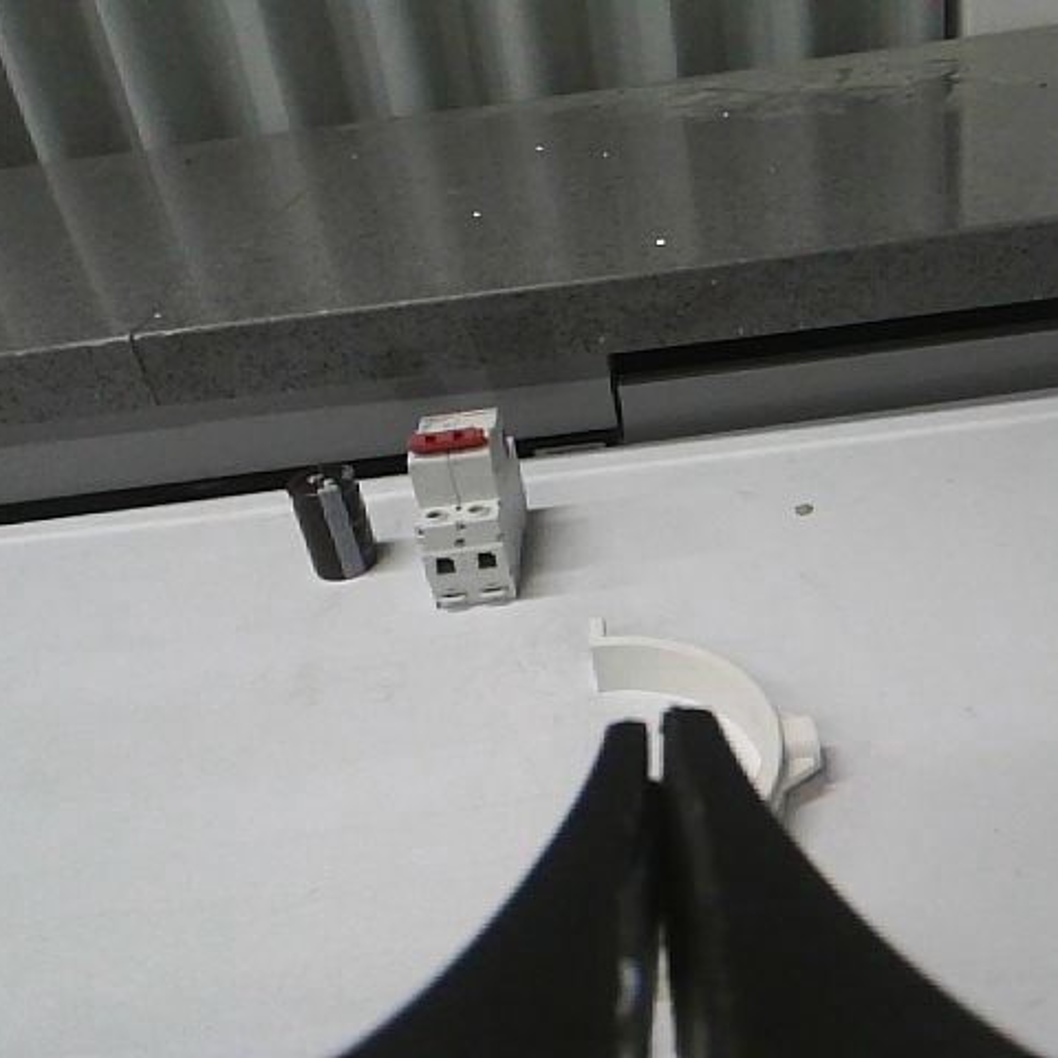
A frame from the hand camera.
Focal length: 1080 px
**Teleop here, how wide is the black cylinder so I can set the jaws, in centimeters? Format: JSON**
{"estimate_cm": 2.8}

**The black cylinder — how long is it, in centimeters? Format: JSON**
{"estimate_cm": 5.1}

